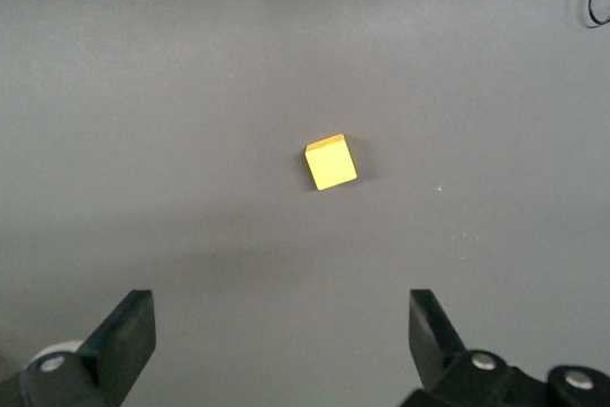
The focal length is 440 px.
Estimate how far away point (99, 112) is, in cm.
57.9
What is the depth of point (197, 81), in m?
0.566
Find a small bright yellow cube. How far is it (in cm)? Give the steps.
Pixel: (327, 155)
Edges: (322, 139), (337, 183)
Apparent span = sqrt((337 - 322)^2 + (183 - 139)^2) = 46 px
Actual span: about 5.7 cm
Distance from the camera = focal length * actual span / apparent span = 440 * 5.7 / 46 = 54.5 cm
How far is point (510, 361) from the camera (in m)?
0.617
